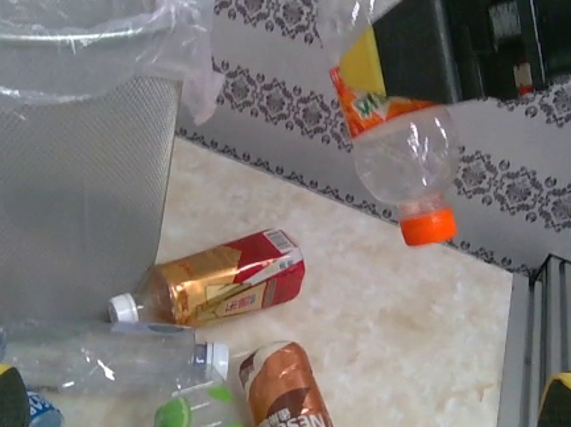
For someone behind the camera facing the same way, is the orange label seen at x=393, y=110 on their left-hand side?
No
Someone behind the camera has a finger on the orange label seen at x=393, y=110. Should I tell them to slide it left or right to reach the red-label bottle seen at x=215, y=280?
Left
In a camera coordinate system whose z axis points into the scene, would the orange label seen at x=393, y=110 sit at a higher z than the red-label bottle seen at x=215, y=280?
No
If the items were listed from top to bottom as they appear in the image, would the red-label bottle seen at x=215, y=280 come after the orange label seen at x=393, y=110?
Yes
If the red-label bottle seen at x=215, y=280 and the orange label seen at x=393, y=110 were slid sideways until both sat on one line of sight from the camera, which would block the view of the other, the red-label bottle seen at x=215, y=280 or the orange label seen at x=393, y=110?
The orange label
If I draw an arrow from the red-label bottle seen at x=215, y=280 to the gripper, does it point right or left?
Right
